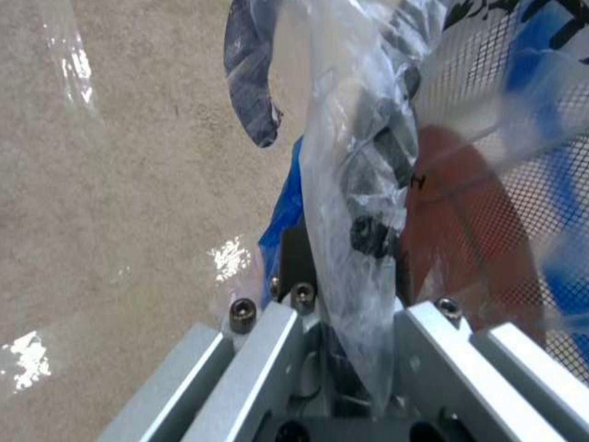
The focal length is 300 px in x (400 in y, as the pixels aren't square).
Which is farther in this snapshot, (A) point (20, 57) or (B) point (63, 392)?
(A) point (20, 57)

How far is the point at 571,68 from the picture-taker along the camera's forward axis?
14.9cm

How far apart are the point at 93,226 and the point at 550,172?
47.0cm

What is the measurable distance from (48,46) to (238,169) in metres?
0.30

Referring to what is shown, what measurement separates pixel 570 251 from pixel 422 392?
16.5cm

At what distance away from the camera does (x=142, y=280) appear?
40.0cm

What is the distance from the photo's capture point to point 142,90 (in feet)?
1.53

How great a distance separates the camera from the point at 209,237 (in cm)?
45.3

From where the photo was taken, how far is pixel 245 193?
497 mm

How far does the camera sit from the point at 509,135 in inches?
7.20

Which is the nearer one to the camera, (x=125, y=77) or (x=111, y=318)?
(x=111, y=318)

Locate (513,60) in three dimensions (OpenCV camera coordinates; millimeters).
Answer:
(115, -63, 156)

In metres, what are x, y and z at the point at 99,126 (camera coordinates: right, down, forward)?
(-0.279, -0.101, 0.427)

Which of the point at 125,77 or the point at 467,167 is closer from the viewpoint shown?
the point at 467,167

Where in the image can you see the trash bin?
(468, 233)

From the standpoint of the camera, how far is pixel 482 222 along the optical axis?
0.677ft

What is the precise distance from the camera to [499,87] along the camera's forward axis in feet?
0.55

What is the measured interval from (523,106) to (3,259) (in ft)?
1.66
